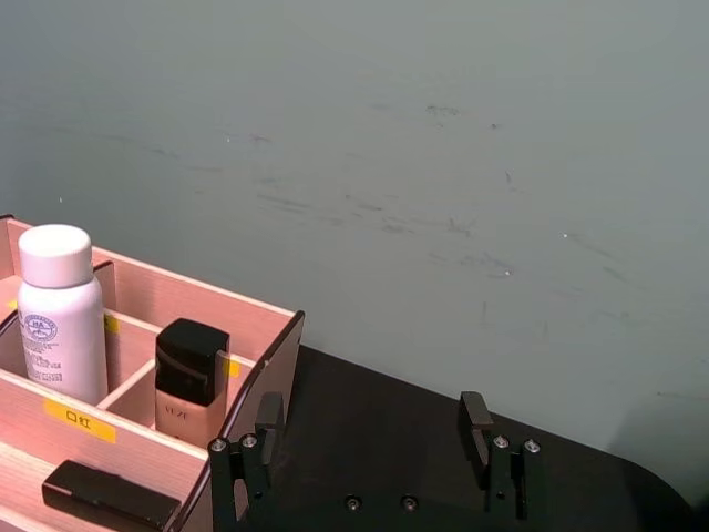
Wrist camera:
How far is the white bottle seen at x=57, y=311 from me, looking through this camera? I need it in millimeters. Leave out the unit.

249

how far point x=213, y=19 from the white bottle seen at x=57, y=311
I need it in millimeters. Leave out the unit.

315

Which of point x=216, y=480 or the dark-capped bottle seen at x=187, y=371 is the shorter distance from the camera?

point x=216, y=480

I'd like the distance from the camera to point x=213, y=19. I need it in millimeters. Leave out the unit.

417

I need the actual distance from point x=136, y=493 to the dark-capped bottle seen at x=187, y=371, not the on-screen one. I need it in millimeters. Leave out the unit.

76

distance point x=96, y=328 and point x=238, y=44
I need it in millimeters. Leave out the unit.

297

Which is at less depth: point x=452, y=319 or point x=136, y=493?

point x=136, y=493

